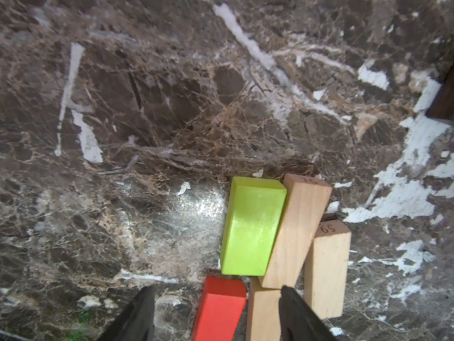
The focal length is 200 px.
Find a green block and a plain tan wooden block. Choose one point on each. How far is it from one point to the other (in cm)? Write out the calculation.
Green block: at (257, 196), depth ≈ 11.8 cm
Plain tan wooden block: at (308, 191), depth ≈ 11.9 cm
Gap in the image plane ≈ 3.0 cm
Depth gap = 11.9 − 11.8 = 0.1 cm
Distance = √(gap in the image plane² + depth gap²) = √(3.0² + 0.1²) = 3.0 cm
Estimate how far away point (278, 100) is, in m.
0.114
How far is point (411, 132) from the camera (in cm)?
12.6
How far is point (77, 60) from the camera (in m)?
0.100
